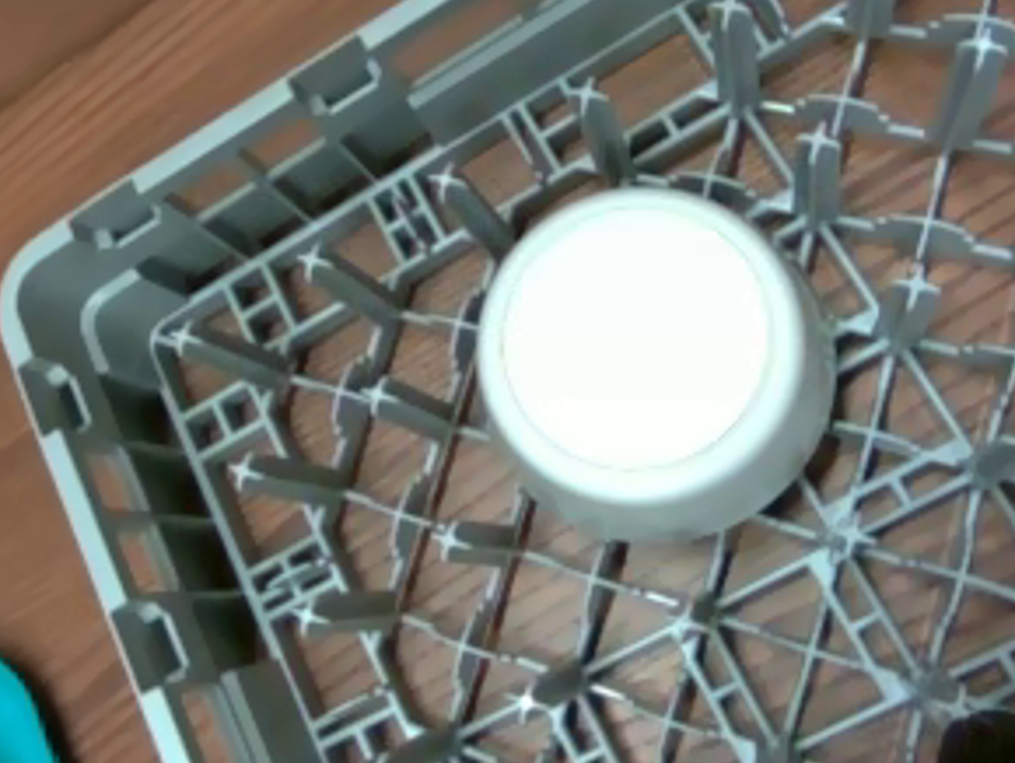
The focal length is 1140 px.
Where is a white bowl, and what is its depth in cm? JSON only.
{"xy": [656, 337], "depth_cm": 33.9}
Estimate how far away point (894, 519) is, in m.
0.384
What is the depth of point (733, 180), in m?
0.428
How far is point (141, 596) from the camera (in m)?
0.380
